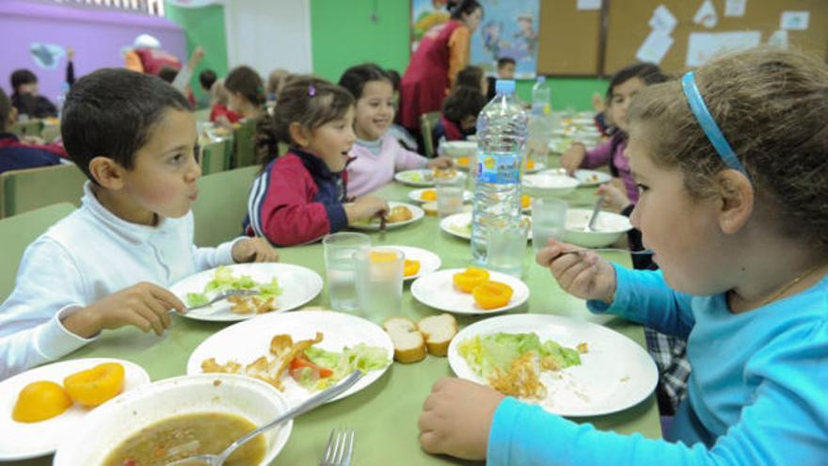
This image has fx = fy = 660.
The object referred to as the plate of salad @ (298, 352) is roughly 23 centimeters long.
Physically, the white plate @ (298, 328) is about 24 centimeters in length.
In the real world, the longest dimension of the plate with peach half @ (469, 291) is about 16 centimeters.
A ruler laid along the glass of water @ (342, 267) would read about 11 centimeters.
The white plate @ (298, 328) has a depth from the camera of 83 centimeters.
